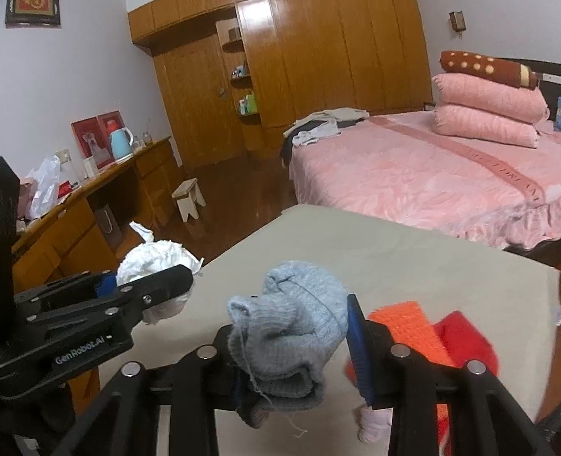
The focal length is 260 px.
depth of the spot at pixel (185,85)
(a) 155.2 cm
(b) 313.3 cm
(b) 313.3 cm
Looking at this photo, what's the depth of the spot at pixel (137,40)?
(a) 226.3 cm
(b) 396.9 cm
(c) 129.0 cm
(a) 226.3 cm
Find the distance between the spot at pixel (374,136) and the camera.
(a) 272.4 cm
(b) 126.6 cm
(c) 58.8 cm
(b) 126.6 cm
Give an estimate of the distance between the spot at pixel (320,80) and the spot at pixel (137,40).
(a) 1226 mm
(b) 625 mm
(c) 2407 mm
(c) 2407 mm
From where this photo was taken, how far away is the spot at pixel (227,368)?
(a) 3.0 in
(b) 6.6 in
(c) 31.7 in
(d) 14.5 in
(a) 3.0 in
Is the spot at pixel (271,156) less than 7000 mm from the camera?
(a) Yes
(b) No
(a) Yes
